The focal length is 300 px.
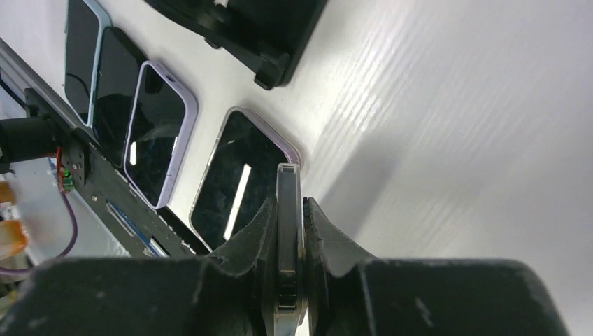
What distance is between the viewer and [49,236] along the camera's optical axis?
2.143 ft

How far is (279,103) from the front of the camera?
218mm

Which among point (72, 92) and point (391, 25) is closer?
point (391, 25)

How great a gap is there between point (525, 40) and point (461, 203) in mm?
83

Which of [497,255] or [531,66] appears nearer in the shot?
[531,66]

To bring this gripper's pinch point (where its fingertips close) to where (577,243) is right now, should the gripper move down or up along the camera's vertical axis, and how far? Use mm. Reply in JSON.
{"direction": "down", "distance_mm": 18}

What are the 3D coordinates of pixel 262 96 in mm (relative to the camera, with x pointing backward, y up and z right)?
(-225, 54, -24)

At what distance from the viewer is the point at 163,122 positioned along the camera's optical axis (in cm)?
28.8

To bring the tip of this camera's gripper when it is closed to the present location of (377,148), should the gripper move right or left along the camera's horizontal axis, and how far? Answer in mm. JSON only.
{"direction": "right", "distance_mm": 52}

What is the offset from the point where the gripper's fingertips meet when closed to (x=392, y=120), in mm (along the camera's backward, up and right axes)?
(-25, 45, 58)

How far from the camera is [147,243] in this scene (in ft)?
1.29

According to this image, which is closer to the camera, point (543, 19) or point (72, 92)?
point (543, 19)

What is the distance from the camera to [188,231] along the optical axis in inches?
13.10

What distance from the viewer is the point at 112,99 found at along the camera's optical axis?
1.099ft

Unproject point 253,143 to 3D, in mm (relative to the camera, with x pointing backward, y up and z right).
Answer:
(-229, 20, -31)

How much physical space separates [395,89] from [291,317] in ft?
0.42

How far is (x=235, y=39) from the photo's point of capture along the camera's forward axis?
0.649ft

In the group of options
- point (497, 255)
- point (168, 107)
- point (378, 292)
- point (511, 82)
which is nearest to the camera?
point (378, 292)

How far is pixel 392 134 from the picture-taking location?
0.579 feet

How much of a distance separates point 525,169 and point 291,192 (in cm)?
11.4

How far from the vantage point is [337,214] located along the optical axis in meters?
0.21

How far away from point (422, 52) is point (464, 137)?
0.05 metres

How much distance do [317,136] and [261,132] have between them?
4.3 centimetres

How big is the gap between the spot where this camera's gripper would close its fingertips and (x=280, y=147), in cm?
7.3

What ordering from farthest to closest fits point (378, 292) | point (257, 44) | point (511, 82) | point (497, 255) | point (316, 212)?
point (257, 44)
point (497, 255)
point (511, 82)
point (316, 212)
point (378, 292)

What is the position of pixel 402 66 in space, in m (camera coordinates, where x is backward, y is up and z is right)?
(-0.165, 0.056, 0.059)

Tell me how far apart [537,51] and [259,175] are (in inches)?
6.97
